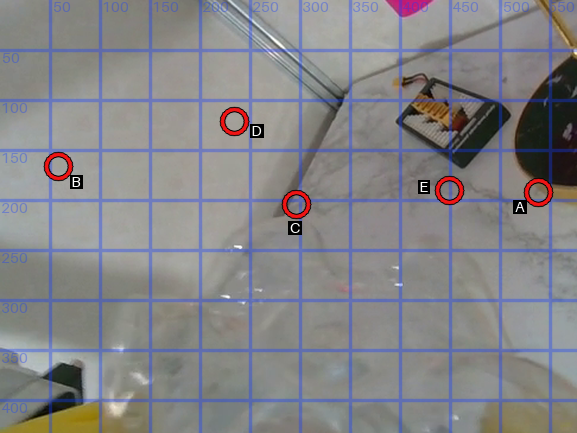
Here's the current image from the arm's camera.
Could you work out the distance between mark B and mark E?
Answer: 508 mm.
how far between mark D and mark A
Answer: 517 mm.
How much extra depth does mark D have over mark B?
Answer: 121 mm.
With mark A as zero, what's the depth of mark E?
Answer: 88 mm.
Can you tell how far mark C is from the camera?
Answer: 706 mm.
